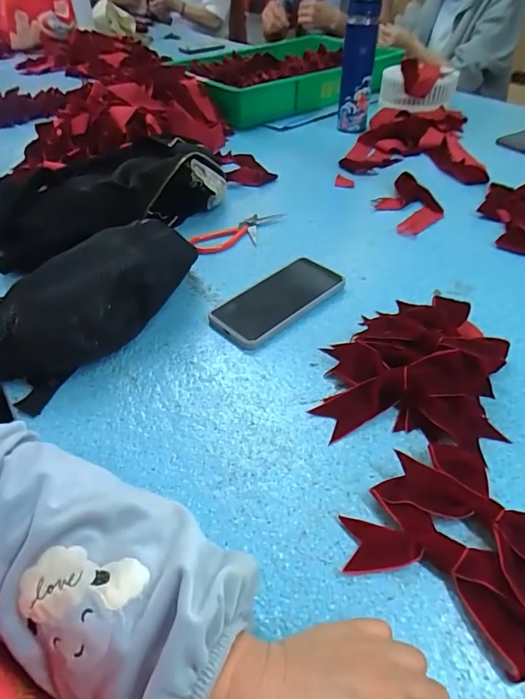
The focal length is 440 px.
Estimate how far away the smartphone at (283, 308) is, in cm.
52.1
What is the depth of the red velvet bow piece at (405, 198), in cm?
67.9
